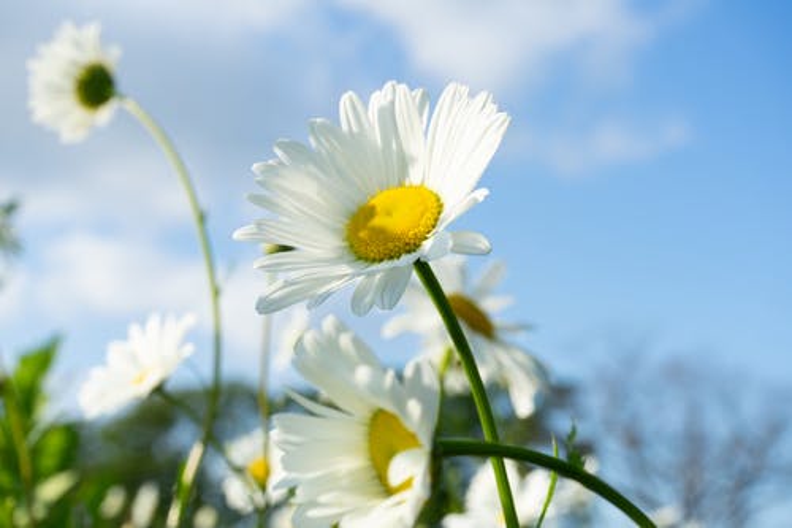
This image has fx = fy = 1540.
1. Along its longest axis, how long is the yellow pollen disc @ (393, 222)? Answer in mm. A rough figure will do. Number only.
19
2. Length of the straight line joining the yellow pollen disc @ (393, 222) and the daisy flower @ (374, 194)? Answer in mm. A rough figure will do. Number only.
8
